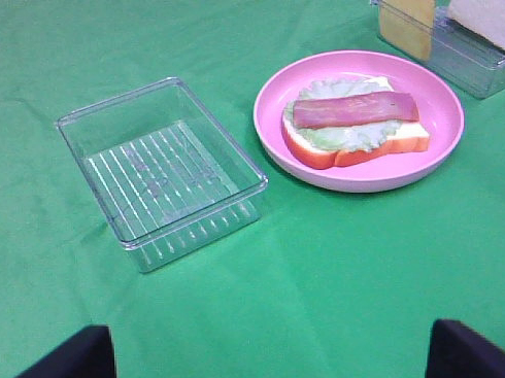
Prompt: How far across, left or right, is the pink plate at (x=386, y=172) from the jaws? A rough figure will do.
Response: Best guess: 5 in right.

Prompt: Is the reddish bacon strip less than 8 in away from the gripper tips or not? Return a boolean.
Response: False

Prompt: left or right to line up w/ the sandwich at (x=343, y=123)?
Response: Looks like right.

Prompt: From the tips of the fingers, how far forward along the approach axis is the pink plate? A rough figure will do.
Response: Roughly 15 in.

